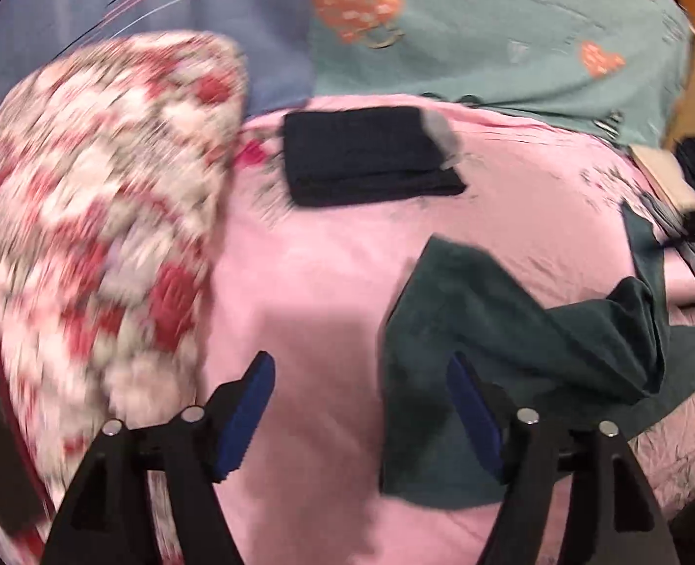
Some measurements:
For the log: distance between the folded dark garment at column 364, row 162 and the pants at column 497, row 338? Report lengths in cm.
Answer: 23.2
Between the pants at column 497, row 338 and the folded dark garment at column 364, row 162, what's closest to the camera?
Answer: pants
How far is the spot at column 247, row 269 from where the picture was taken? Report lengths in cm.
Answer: 29.1
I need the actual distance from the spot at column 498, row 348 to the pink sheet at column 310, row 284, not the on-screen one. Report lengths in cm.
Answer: 17.9
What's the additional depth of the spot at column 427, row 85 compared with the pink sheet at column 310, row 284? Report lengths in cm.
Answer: 20.7
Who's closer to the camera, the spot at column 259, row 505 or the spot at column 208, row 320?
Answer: spot at column 259, row 505
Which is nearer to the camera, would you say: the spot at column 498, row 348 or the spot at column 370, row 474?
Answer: spot at column 370, row 474
